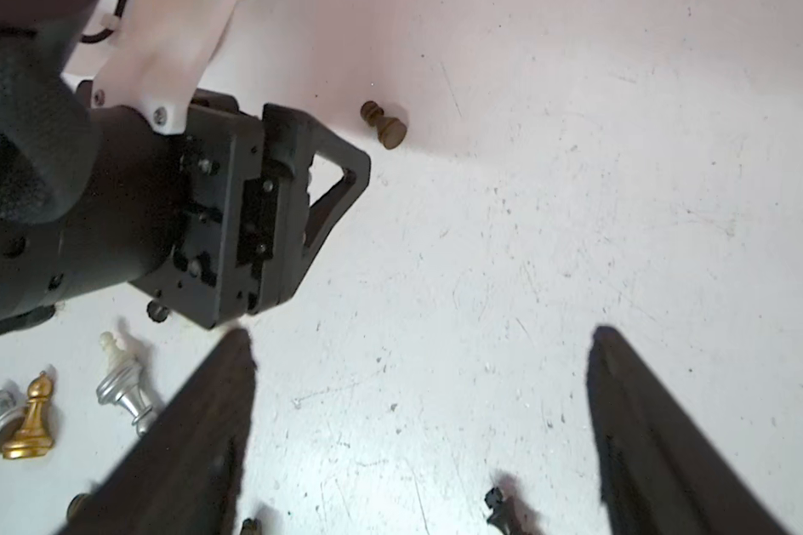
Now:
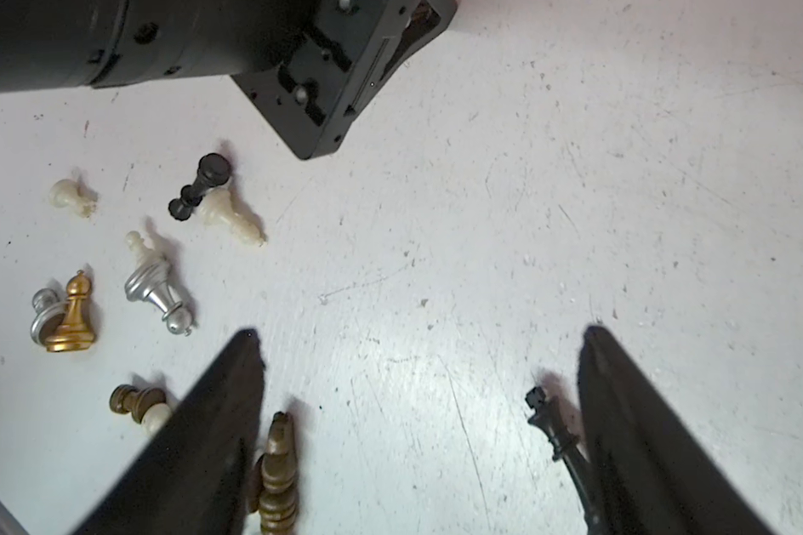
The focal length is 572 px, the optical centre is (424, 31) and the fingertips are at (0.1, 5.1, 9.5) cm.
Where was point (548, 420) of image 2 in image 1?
[504, 519]
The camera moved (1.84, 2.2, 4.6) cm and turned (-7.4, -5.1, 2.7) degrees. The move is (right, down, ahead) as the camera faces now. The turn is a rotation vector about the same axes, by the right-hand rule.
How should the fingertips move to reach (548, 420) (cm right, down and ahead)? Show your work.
In image 1: (504, 519)
Lens distortion: small
With the camera's turn undone = (504, 519) rotated by (7.4, 5.1, -2.7) degrees = (566, 405)
Shift in x = 566 − 548 = 18 px
Pixels from centre = 566 − 424 = 142 px
Depth = (focal length × move right − pixels from centre × move ahead) / shift = (572 × 1.84 − 142 × 4.6) / 18 = (1052.48 − 653.2) / 18 = 399.28 / 18 = 22.2 cm
Right of the camera ≈ 4.8 cm
Down from the camera ≈ 14.2 cm
Offset = (right, down, depth) − fingertips = (4.8, 14.2, 22.2) − (0.1, 5.1, 9.5) = (4.7, 9.1, 12.7) cm
Would closing now pinch that exact spot? no
